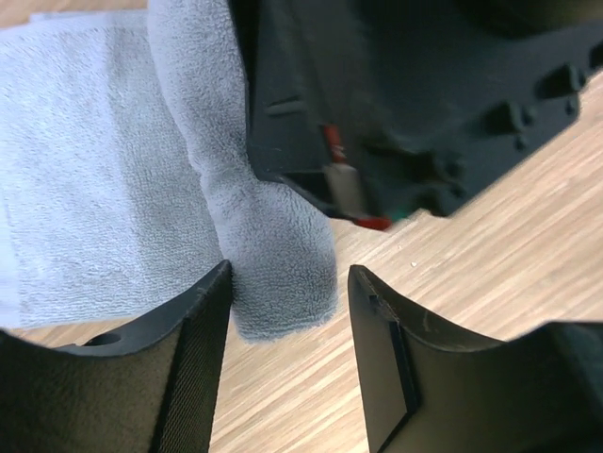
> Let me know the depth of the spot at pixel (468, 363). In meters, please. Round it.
0.05 meters
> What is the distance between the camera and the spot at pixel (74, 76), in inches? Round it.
7 inches
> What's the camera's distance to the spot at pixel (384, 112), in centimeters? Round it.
4 centimeters
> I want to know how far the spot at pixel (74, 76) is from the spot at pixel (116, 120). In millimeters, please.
27 millimeters
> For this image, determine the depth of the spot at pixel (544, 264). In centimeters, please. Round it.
20 centimeters
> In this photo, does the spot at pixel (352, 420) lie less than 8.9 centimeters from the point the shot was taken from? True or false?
false
